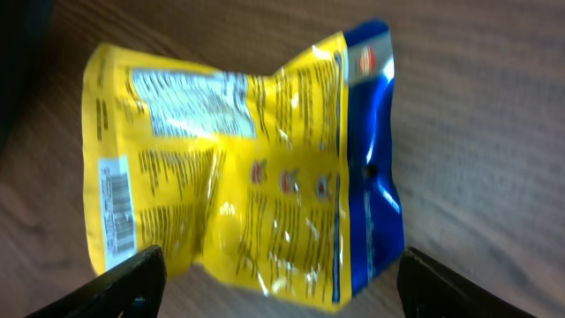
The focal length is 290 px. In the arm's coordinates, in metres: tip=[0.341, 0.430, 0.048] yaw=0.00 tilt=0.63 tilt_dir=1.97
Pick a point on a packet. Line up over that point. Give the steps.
Packet: at (238, 176)
Going straight down, the gripper lands at: (303, 244)
Gap right in the picture ≈ -0.033 m
Gap up in the picture ≈ 0.032 m
Picture right, in the arm's axes = (cos(yaw), sin(yaw)) = (cos(0.00), sin(0.00)) = (1.000, 0.000)
Picture up, in the arm's axes = (-sin(yaw), cos(yaw)) = (0.000, 1.000)
Move = gap right * picture right + gap up * picture up = -0.033 * (1.000, 0.000) + 0.032 * (0.000, 1.000) = (-0.033, 0.032) m
Goal = tip + move = (0.341, 0.430) + (-0.033, 0.032) = (0.308, 0.462) m
Length of the move = sqrt((-0.033)^2 + 0.032^2) = 0.046 m
Lined up already (within 0.02 m)? 0.046 >= 0.02, so no
